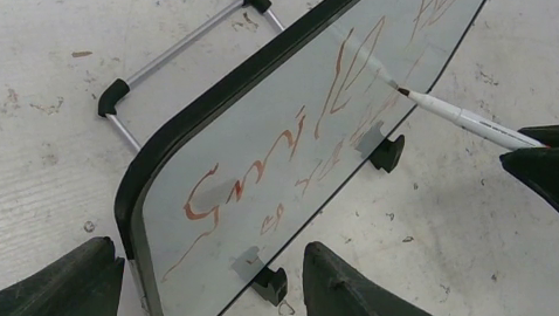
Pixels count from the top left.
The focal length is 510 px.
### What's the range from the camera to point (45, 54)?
30.2 cm

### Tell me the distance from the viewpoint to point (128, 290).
29.6 cm

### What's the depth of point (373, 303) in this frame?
9.5 cm

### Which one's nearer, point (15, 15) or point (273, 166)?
point (273, 166)

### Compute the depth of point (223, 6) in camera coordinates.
37.3 cm

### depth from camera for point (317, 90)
17.3 cm

